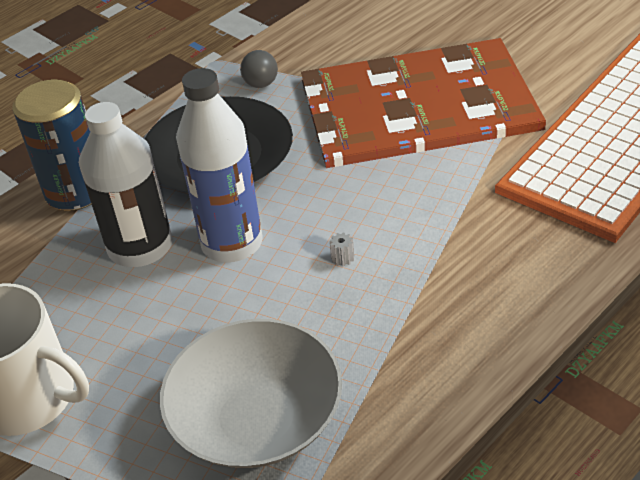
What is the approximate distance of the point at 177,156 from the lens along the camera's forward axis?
1106 millimetres

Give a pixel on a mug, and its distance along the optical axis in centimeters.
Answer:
[32,365], 82.5 centimeters

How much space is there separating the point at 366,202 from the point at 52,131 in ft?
1.024

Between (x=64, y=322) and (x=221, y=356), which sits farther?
(x=64, y=322)

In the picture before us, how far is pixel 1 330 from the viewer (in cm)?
89.5

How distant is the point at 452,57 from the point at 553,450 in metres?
0.745

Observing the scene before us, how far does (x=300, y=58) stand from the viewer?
4.027 ft

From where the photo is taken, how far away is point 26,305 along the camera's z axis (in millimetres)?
873

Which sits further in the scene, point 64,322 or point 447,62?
point 447,62

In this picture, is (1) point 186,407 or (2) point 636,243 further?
(2) point 636,243

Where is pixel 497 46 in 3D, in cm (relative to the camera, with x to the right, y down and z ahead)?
(20.4, -22.2, 118.8)

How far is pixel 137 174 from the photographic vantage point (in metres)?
0.928

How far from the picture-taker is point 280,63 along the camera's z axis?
122.3 centimetres

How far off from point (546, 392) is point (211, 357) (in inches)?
38.61

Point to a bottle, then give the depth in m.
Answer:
(123,189), 0.929 m

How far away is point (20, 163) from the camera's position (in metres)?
2.281

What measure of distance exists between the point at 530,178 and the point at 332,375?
0.316 metres

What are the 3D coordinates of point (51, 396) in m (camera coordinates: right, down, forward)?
(-0.223, 0.130, 0.859)

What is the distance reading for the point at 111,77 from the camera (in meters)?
2.491
